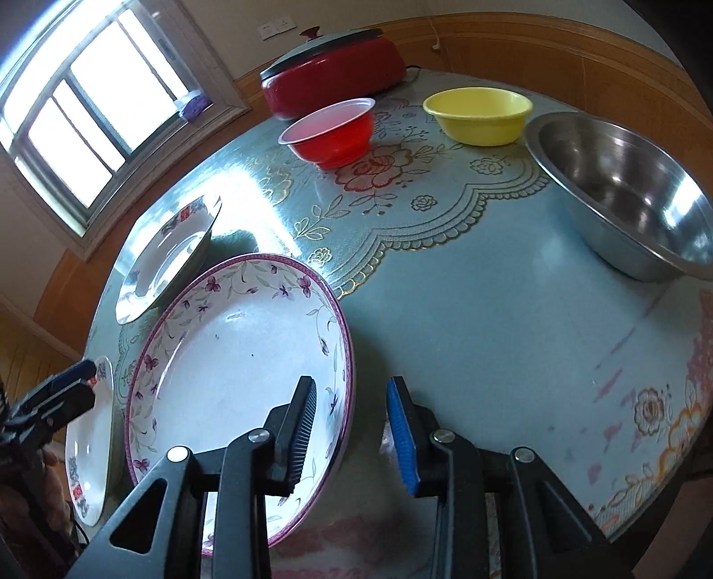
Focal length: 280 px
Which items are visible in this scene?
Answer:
The scene shows a table with a floral pattern, several decorated plates, a red bowl, a yellow bowl, a metal bowl, a red lidded pot, a window and black gripper jaws.
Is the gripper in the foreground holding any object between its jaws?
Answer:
No, the jaws of the foreground gripper are open with nothing grasped between them.
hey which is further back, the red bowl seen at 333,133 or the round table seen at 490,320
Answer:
red bowl
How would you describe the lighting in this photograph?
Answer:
Bright daylight enters through the window and produces a strong glare on the glossy tabletop.
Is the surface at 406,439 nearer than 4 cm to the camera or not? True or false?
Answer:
false
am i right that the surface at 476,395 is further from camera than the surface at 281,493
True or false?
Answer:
true
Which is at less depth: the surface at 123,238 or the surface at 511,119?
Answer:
surface at 511,119
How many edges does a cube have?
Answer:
Twelve edges
